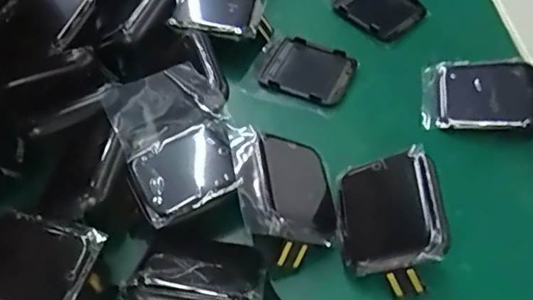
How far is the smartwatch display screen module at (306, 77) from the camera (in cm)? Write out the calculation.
Edge pixels: (260, 55), (349, 85)
Physical span ≈ 4.3 cm
Span in pixels = sqrt((349 - 260)^2 + (85 - 55)^2) = 94 px
Focal length ≈ 520 px
Depth = focal length * physical span / span in pixels = 520 * 4.3 / 94 = 23.8 cm
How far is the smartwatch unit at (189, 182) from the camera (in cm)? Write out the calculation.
Edge pixels: (135, 197), (233, 155)
Physical span ≈ 3.9 cm
Span in pixels = sqrt((233 - 135)^2 + (197 - 155)^2) = 107 px
Depth = focal length * physical span / span in pixels = 520 * 3.9 / 107 = 19.0 cm
